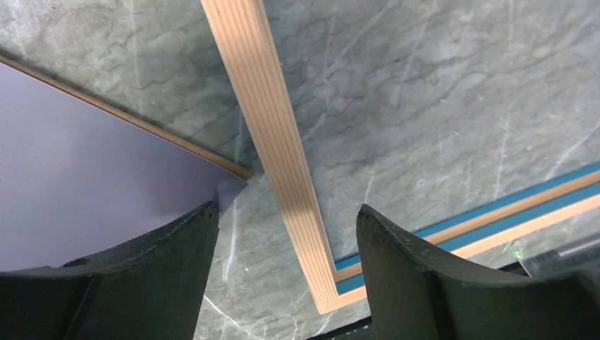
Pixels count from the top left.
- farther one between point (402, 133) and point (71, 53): point (402, 133)
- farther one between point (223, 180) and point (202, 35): point (223, 180)
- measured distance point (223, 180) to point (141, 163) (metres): 0.037
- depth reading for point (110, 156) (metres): 0.129
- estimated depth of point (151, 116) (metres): 0.125
